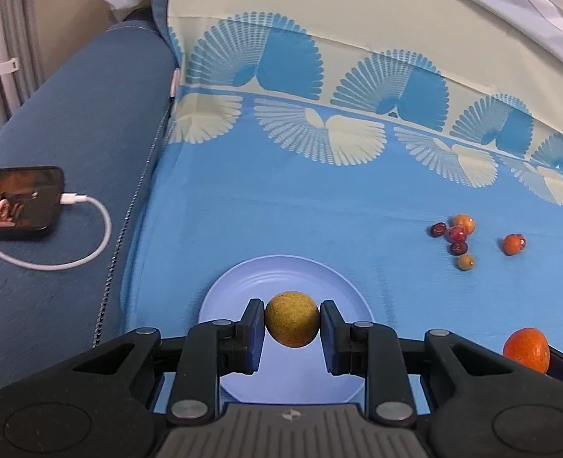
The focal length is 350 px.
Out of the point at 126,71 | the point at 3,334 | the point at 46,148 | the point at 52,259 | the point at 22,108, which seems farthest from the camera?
the point at 126,71

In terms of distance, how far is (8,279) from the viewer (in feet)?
0.678

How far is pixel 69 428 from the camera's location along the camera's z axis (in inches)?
1.90

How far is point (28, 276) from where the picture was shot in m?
0.221

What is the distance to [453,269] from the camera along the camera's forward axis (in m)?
0.492

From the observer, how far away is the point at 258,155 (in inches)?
23.23

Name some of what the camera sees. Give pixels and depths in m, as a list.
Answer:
- blue patterned cloth (304,210): 0.527 m
- small yellow-brown round fruit (291,319): 0.130 m
- pale blue plate (253,281): 0.414 m

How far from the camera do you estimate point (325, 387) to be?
1.128ft

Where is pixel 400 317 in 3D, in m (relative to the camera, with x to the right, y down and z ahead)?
(0.154, 0.115, 0.424)

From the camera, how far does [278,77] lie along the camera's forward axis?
63.2 cm

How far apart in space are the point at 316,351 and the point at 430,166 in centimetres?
47.1

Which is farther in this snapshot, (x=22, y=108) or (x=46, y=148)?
(x=22, y=108)

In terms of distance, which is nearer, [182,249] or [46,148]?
[46,148]

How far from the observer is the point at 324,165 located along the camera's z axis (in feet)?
1.979

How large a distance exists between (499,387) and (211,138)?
60.3 centimetres

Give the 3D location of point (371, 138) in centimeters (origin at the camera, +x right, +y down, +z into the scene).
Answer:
(18.1, -18.2, 67.3)

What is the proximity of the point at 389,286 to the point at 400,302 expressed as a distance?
0.028 meters

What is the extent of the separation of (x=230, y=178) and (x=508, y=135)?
2.309 feet
